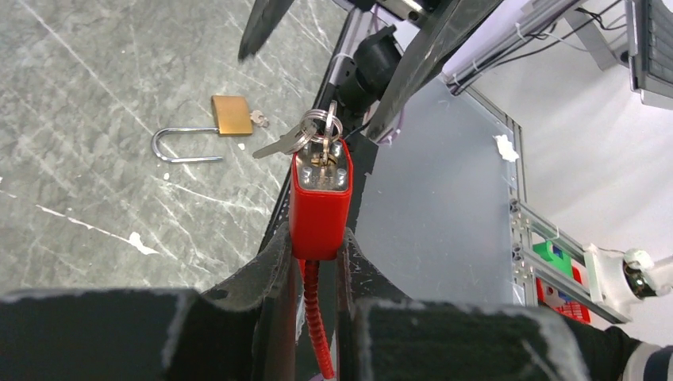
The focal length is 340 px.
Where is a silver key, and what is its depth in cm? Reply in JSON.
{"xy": [305, 132], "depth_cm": 10.9}
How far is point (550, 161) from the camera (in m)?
1.30
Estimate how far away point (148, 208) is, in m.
0.37
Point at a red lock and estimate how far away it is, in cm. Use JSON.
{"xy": [321, 190], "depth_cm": 9.9}
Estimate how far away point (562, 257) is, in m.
0.84
